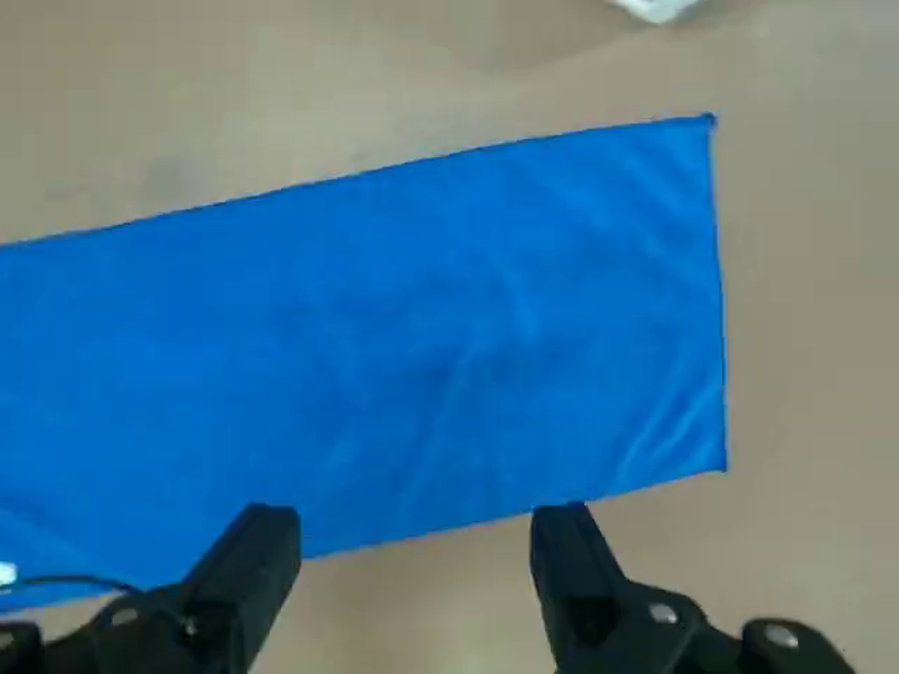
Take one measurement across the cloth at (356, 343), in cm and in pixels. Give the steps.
True span ≈ 34.2 cm
Edge pixels: (324, 183), (397, 539)
Span in pixels = √((397 − 324)² + (539 − 183)²) = 363 px
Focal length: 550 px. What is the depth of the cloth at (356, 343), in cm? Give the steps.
Depth = focal length × true span ÷ span in pixels = 550 × 34.2 ÷ 363 = 51.8 cm
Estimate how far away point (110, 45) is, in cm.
41.6
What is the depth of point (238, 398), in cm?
48.7
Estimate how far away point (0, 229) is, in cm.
44.3
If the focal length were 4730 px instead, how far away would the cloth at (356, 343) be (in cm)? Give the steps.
Depth = focal length × true span ÷ span in pixels = 4730 × 34.2 ÷ 363 = 445.6 cm
